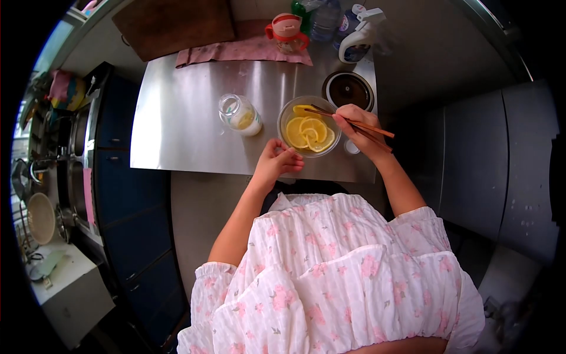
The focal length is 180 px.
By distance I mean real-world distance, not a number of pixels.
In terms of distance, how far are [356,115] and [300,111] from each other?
17.7cm

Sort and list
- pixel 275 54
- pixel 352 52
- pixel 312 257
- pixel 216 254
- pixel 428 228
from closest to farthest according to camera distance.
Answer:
1. pixel 312 257
2. pixel 428 228
3. pixel 216 254
4. pixel 352 52
5. pixel 275 54

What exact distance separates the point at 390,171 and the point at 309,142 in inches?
7.59

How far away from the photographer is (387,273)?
0.470ft

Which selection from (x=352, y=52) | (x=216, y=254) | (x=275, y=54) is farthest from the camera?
(x=275, y=54)

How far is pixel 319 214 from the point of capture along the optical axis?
285 mm

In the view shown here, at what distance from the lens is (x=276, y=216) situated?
26.5 cm

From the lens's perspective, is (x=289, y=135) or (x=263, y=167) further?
(x=289, y=135)

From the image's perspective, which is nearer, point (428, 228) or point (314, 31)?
point (428, 228)

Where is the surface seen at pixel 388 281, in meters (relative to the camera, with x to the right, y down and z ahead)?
(0.098, 0.099, 0.137)

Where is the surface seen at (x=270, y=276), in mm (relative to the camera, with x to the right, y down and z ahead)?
(-17, 90, 152)

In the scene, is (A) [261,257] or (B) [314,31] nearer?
(A) [261,257]

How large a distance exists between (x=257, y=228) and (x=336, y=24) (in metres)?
0.522

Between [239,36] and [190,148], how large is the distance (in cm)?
142.8

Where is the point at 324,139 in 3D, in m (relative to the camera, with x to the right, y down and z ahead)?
(0.083, -0.092, 0.406)

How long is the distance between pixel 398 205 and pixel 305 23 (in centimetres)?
54.5

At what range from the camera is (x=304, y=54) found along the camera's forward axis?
1.377 feet

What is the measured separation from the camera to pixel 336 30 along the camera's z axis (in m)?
0.366

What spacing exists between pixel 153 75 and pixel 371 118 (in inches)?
80.74

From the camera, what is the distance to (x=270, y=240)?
22.8 cm

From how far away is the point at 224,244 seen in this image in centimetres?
33.0

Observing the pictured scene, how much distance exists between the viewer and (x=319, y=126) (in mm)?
406

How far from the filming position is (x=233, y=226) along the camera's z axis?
33.8 centimetres
